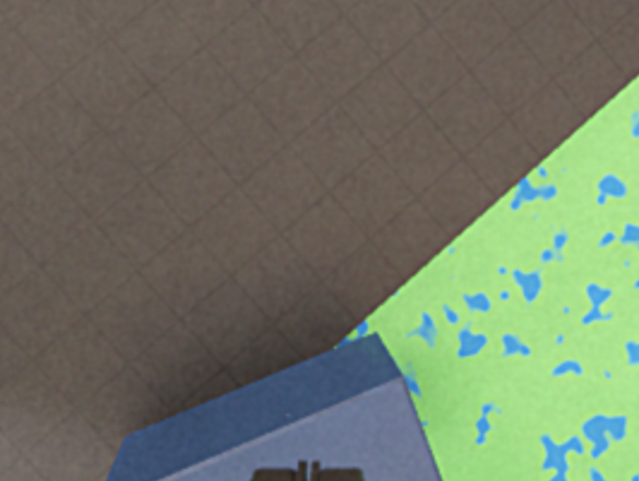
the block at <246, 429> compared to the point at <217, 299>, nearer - the block at <246, 429>
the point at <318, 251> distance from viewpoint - 20 cm
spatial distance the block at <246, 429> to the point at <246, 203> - 5 cm
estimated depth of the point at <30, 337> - 20 cm
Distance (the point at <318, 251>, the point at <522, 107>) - 6 cm
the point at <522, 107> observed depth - 20 cm
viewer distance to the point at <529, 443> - 21 cm
